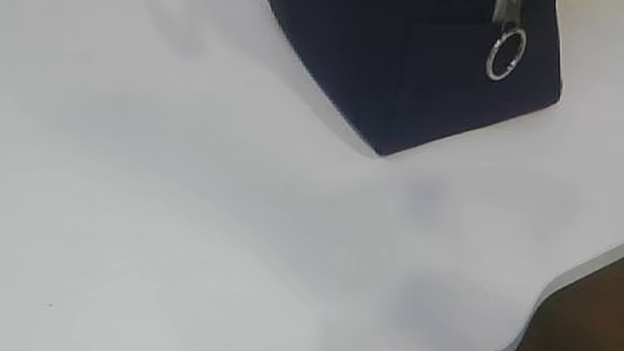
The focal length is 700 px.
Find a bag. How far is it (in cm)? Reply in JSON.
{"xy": [429, 46], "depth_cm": 39.5}
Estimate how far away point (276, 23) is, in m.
0.554
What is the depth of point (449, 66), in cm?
40.8
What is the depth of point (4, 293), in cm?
40.1
